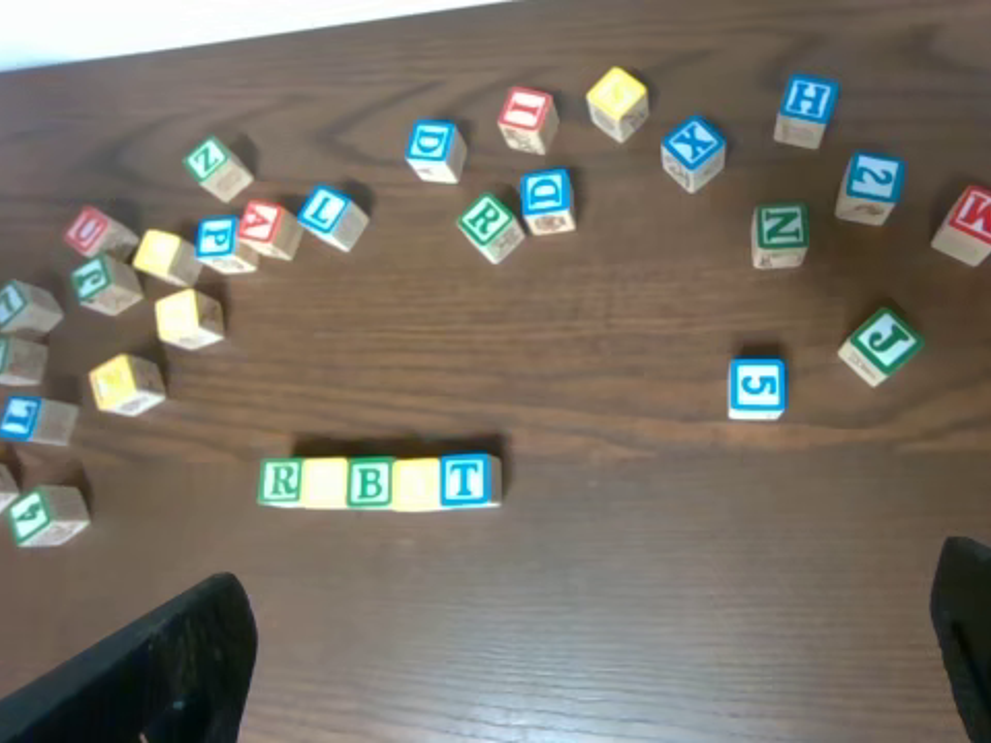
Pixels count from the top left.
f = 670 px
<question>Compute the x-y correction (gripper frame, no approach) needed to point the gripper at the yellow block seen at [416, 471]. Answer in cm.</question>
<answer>Left: 9.6 centimetres, down: 15.4 centimetres</answer>
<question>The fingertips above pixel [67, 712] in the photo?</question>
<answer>Yes</answer>
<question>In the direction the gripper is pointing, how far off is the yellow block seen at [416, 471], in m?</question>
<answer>About 0.271 metres</answer>
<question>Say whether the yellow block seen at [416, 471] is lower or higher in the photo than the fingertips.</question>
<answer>Higher</answer>
